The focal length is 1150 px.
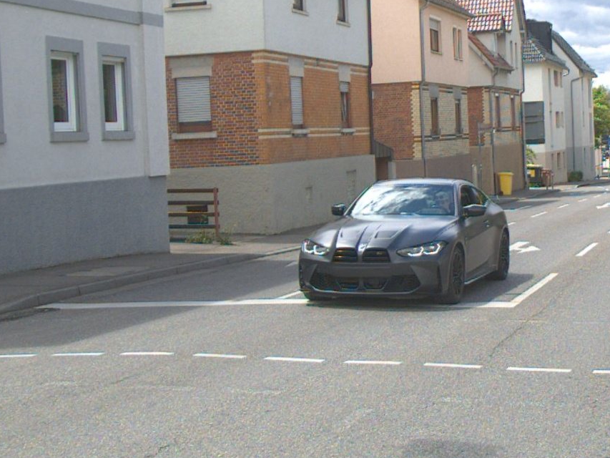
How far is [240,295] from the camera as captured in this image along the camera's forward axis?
15513mm

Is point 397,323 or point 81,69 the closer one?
point 397,323

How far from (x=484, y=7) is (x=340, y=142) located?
2871 centimetres

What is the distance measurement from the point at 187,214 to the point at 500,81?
33.5 meters

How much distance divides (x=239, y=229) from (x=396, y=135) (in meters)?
15.3

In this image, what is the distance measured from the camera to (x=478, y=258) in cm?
1463

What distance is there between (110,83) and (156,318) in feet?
31.9

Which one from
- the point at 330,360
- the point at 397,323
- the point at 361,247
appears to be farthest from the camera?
the point at 361,247

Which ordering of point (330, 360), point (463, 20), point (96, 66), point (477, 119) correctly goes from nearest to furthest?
point (330, 360), point (96, 66), point (463, 20), point (477, 119)

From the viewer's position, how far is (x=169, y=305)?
576 inches

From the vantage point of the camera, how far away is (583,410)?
7.31m

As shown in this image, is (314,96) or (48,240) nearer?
(48,240)

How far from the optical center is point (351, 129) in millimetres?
34545

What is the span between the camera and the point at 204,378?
8929mm

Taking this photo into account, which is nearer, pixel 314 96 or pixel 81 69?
pixel 81 69

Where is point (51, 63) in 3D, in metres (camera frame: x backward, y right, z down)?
(-19.42, -4.16, -2.61)

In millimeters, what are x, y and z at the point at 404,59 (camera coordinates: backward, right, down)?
(-42561, 3687, -5983)

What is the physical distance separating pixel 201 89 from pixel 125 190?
806 centimetres

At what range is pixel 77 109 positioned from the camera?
2041 centimetres

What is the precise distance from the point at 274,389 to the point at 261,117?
20.4 m

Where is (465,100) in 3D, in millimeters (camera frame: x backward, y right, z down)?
(-49704, 6960, -5323)

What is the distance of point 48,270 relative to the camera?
19.1 meters

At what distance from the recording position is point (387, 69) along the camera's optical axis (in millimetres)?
42805
